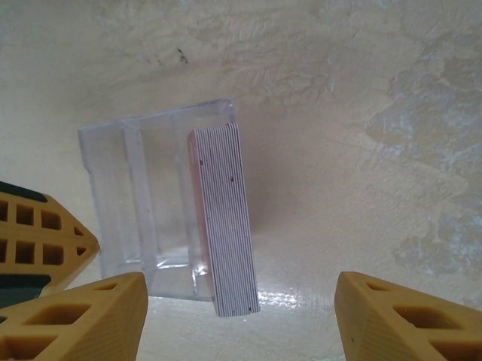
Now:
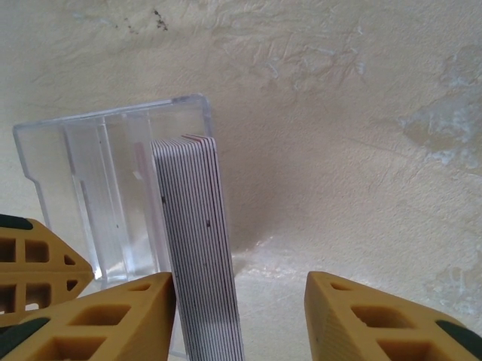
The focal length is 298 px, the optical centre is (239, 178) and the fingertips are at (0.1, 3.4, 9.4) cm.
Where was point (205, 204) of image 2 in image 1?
[230, 166]
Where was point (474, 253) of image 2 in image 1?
[427, 224]
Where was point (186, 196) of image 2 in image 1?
[217, 160]
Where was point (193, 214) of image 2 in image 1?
[222, 172]
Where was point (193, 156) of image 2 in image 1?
[223, 134]
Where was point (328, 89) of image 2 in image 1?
[309, 103]
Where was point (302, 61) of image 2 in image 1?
[289, 83]
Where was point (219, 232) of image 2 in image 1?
[239, 185]
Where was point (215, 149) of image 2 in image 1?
[237, 130]
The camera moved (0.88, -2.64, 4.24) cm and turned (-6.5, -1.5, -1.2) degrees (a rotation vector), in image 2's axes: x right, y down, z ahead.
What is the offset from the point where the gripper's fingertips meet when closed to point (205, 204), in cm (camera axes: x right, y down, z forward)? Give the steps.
In image 1: (230, 166)
Lens distortion: small
With the camera's turn undone = (230, 166) rotated by (6.5, 1.5, 1.2) degrees = (238, 132)
Parallax in y = 132 - 204 = -72 px
Pixels from centre = 132 - 178 = -46 px
Depth = (focal length * move down - pixels from centre * move ahead) / parallax = (298 * (-2.64) - (-46) * 4.24) / (-72) = (-786.72 - (-195.04)) / (-72) = -591.68 / (-72) = 8.2 cm
Right of the camera = (x - centre x) * depth / focal length = (205 - 239) * 8.2 / 298 = -0.9 cm
Down from the camera = (y - centre y) * depth / focal length = (204 - 178) * 8.2 / 298 = 0.7 cm
From the fingertips = (right, down, depth) - fingertips = (-0.9, 0.7, 8.2) - (0.1, 3.4, 9.4) = (-1.0, -2.7, -1.2) cm
Between the fingers? no
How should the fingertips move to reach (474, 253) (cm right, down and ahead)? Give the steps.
In image 1: (427, 224)
Lens distortion: small
With the camera's turn undone = (427, 224) rotated by (6.5, 1.5, 1.2) degrees = (435, 194)
Parallax in y = 194 - 253 = -59 px
Pixels from centre = 194 - 178 = 16 px
Depth = (focal length * move down - pixels from centre * move ahead) / parallax = (298 * (-2.64) - 16 * 4.24) / (-59) = (-786.72 - 67.84) / (-59) = -854.56 / (-59) = 14.5 cm
Right of the camera ≈ 11.6 cm
Down from the camera ≈ 3.7 cm
From the fingertips = (right, down, depth) - fingertips = (11.6, 3.7, 14.5) - (0.1, 3.4, 9.4) = (11.5, 0.3, 5.1) cm
Between the fingers? no
